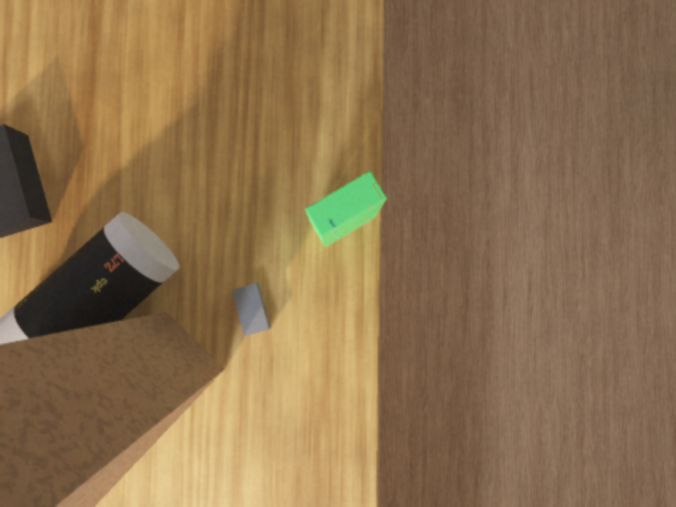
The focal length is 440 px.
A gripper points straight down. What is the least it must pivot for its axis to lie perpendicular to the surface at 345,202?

0 degrees

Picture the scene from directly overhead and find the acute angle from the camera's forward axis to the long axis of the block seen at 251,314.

19 degrees

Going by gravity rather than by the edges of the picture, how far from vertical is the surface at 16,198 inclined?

70 degrees

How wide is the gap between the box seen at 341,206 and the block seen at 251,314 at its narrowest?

6.5 centimetres

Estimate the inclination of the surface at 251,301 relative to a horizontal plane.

0 degrees

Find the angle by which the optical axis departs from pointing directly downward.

3 degrees

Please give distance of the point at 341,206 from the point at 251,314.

13.6 centimetres

